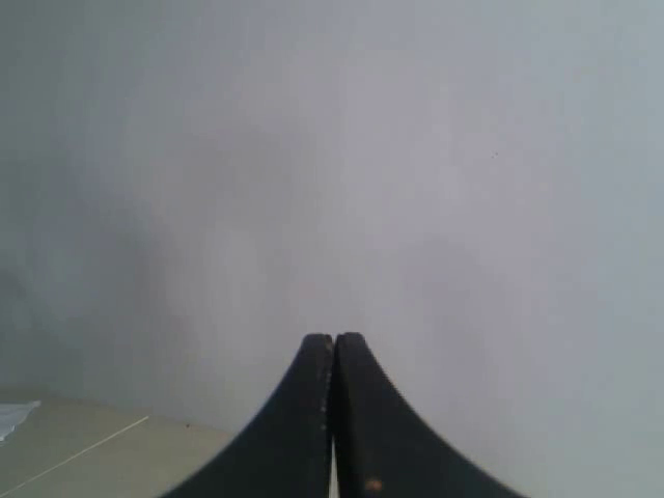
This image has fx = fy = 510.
Given 1 inch, is the point at (x=364, y=447) nearer the camera than that?
(A) Yes
(B) No
=> B
Depth estimate for the point at (x=47, y=453), please.
(A) 42 inches
(B) 21 inches
(C) 10 inches
=> A
Please tell me the depth of the point at (x=587, y=21) as seen from the camera.
(A) 24 inches
(B) 37 inches
=> A
Give me the range from the camera to the point at (x=29, y=304).
(A) 50 inches
(B) 25 inches
=> A
Estimate the camera's range to the point at (x=409, y=457). A rough figure will do.
=> 3 inches.
Work out how far the point at (x=627, y=341) is from the camera's viewpoint.
(A) 40 inches
(B) 26 inches
(C) 17 inches
=> B
What's the camera's distance to the point at (x=425, y=101)?
(A) 28 inches
(B) 13 inches
(C) 58 inches
=> A
